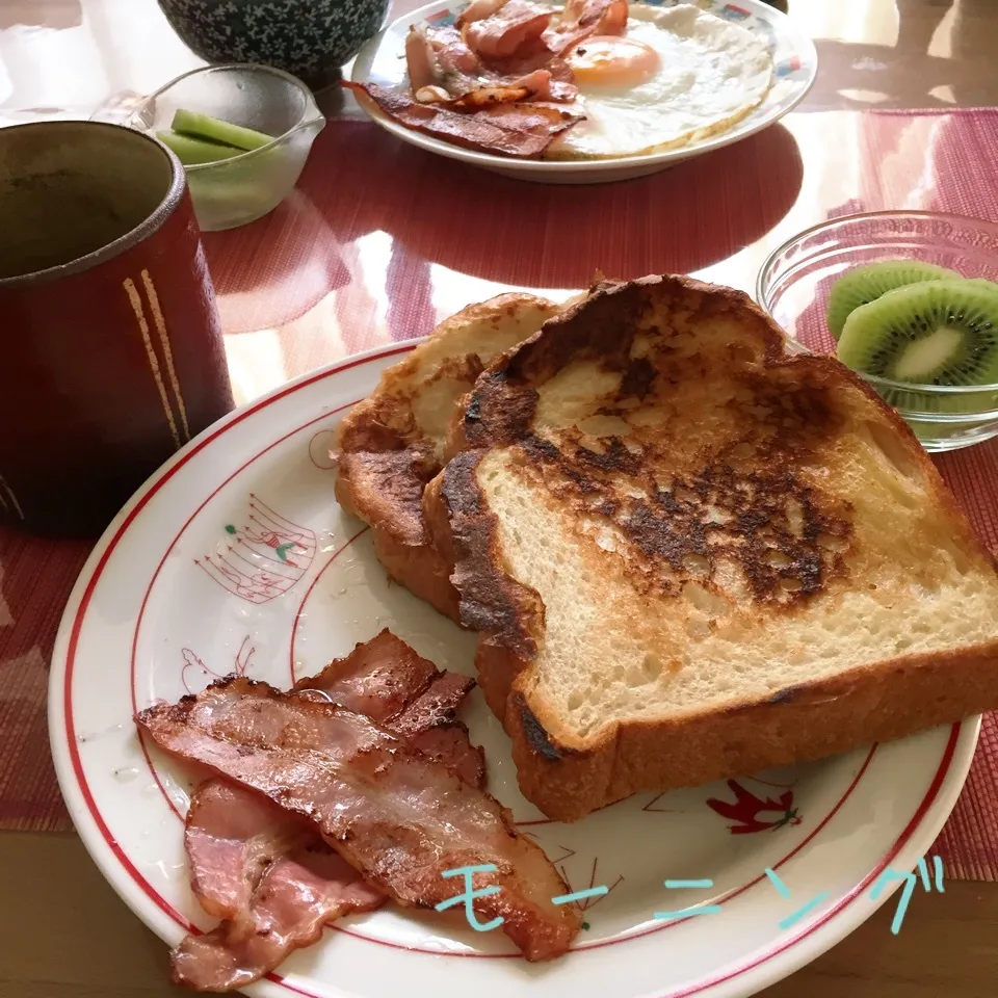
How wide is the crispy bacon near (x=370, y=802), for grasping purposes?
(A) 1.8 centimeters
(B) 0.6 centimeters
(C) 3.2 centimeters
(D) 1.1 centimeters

C

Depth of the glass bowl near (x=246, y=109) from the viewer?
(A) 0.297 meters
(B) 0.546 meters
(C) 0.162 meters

B

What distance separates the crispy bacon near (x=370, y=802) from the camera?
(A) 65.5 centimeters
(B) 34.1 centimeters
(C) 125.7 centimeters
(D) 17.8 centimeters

B

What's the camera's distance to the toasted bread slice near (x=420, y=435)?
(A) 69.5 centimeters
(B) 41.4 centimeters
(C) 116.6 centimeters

B

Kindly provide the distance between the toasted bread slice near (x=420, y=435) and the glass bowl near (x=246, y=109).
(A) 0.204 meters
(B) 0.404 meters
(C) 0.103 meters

A

